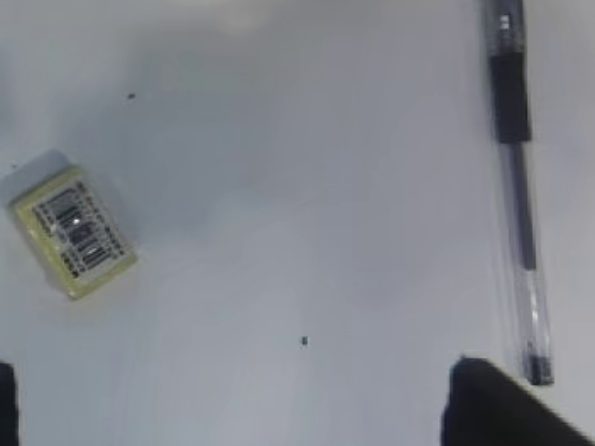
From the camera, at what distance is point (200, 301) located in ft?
0.832

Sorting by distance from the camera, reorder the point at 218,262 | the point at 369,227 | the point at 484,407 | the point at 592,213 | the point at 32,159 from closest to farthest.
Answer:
the point at 484,407 < the point at 32,159 < the point at 218,262 < the point at 369,227 < the point at 592,213

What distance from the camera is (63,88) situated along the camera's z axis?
0.765 feet

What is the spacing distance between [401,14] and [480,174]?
6.2 cm

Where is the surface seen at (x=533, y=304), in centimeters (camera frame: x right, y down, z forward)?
(8.2, 2.9, 30.5)

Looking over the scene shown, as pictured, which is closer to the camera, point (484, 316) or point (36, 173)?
point (36, 173)

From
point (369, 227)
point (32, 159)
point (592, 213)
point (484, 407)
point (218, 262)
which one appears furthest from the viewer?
point (592, 213)

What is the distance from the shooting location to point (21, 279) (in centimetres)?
23.1

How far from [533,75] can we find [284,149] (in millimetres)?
99

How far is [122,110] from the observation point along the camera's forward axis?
0.241 m

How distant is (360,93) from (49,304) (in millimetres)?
120

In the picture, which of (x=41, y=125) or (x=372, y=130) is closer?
(x=41, y=125)

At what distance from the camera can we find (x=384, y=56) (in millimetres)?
277

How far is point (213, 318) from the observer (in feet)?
0.839

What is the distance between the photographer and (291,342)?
267 mm

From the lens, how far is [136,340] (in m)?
0.245

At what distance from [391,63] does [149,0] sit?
84 millimetres

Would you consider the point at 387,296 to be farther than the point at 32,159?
Yes

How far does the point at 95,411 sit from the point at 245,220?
0.073 metres

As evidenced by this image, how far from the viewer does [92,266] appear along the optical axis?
228 mm

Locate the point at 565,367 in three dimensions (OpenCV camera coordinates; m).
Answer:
(0.096, 0.052, 0.313)

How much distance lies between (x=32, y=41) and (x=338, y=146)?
0.101 meters

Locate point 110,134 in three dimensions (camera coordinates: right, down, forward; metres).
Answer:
(-0.055, -0.026, 0.240)
